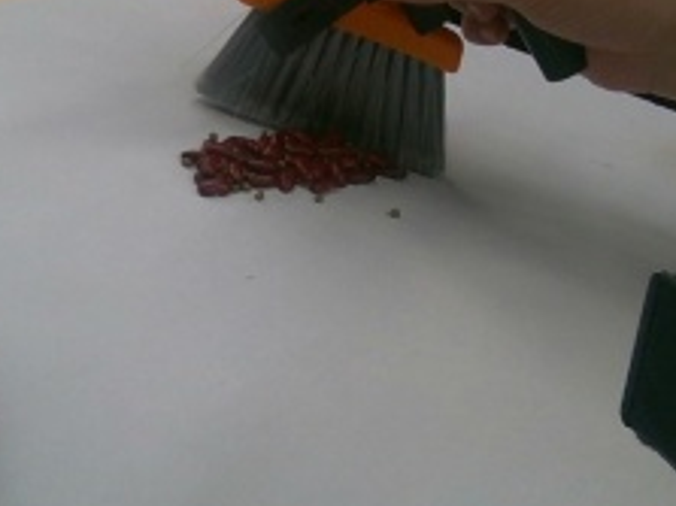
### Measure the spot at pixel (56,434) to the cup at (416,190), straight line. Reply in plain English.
I can't find the cup in this picture.

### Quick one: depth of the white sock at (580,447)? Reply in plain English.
There isn't a white sock in this view.

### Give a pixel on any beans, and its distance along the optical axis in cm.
(280,162), 34.0 cm

